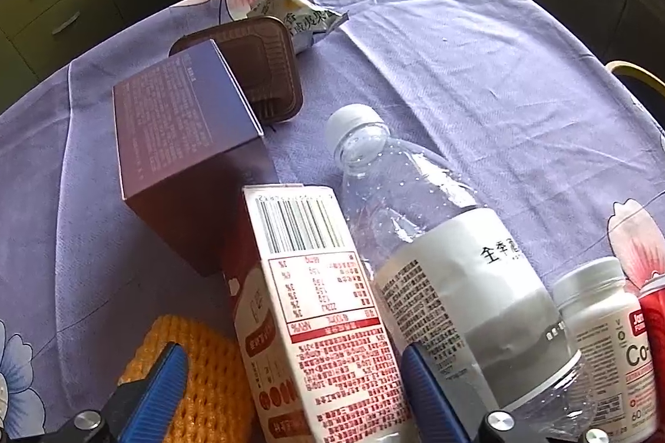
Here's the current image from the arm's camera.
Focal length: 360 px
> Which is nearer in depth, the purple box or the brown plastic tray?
Between the purple box and the brown plastic tray, the one closer to the camera is the purple box.
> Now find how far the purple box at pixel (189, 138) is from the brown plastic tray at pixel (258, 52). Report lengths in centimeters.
Taking depth into account, the brown plastic tray at pixel (258, 52) and the purple box at pixel (189, 138) are 9.8 cm apart.
